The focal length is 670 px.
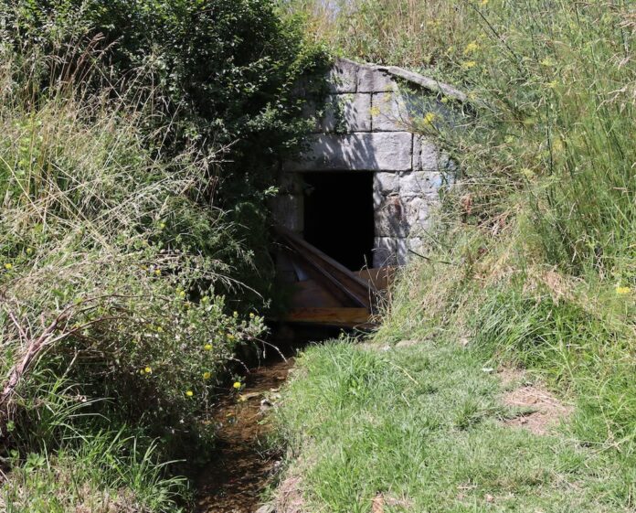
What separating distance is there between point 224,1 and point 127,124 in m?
1.66

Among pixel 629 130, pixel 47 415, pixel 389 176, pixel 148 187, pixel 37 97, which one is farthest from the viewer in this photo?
pixel 389 176

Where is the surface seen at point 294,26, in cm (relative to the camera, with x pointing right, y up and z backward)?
(-26, 251, -734)

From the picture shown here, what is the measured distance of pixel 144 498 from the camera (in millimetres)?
3178

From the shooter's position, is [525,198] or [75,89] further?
[75,89]

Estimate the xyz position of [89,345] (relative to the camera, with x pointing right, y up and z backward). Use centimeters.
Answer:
(-117, -45, -342)

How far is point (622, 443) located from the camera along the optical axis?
2.91 metres

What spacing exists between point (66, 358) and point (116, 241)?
2.79 ft

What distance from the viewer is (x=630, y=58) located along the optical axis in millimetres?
3656

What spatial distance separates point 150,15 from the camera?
634 centimetres

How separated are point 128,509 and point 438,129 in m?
4.40

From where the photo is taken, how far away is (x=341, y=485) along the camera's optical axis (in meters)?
3.11

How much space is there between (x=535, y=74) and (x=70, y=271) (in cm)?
321

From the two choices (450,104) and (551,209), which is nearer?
(551,209)

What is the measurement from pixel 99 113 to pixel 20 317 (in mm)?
2633

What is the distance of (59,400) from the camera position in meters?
3.26

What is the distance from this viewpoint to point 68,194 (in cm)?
466

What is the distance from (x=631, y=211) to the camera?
12.5 ft

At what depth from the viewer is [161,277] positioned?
14.1 feet

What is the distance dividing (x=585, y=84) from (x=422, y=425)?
7.60 feet

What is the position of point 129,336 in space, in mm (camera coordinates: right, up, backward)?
(-988, -416, -3510)

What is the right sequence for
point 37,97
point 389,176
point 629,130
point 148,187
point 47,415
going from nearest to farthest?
point 47,415
point 629,130
point 148,187
point 37,97
point 389,176

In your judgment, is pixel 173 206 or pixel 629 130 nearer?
pixel 629 130
